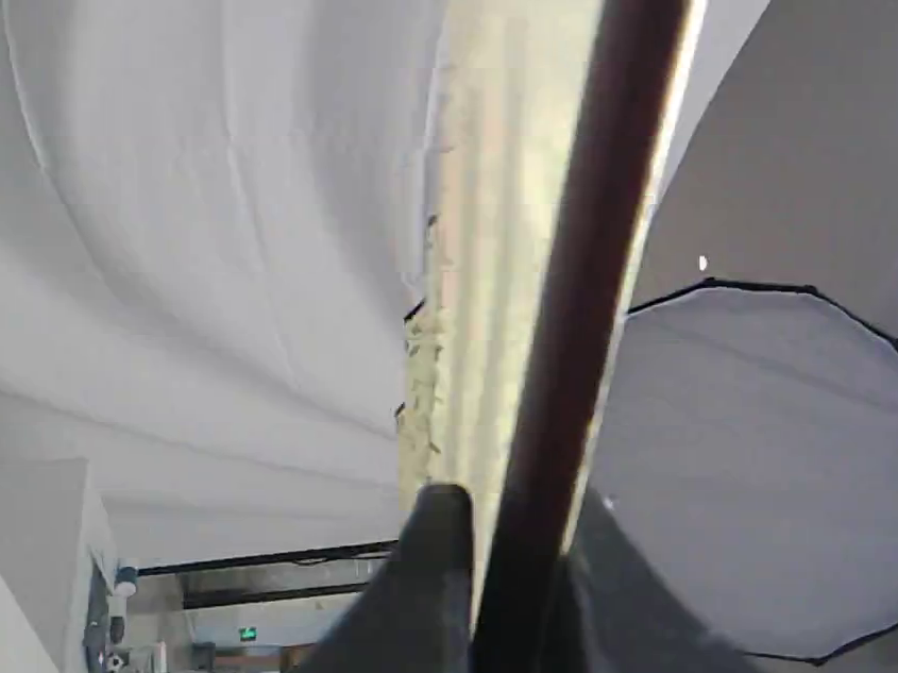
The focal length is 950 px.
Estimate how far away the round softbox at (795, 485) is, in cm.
205.9
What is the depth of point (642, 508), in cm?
212.3
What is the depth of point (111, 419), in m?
1.852
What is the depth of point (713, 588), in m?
2.050
